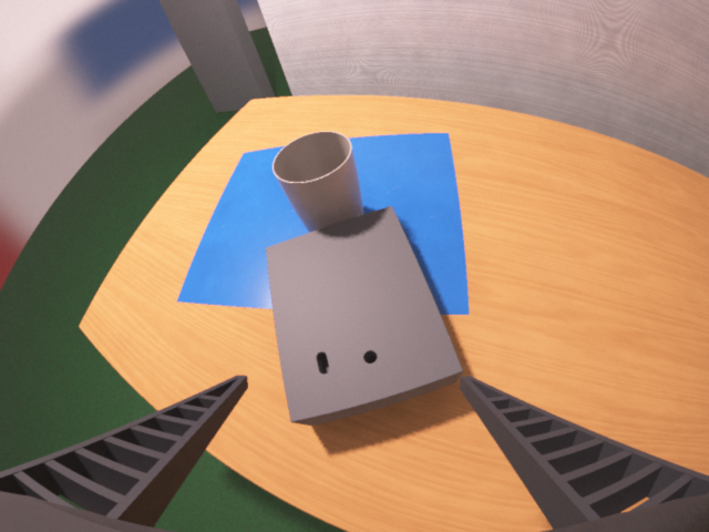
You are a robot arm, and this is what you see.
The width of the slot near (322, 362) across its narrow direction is 0.9 cm.
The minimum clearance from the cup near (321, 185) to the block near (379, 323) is 0.7 cm.
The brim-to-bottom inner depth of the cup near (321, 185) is 10.8 cm.
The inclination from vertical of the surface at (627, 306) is 90°.
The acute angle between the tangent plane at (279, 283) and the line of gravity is 90°.
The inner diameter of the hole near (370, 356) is 1.1 cm.
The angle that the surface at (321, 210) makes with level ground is 87°.
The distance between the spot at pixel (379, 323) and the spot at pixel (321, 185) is 13.9 cm.
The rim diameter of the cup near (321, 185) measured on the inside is 8.3 cm.
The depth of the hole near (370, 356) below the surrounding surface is 2.0 cm.
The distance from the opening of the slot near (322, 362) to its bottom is 1.5 cm.
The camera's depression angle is 56°.
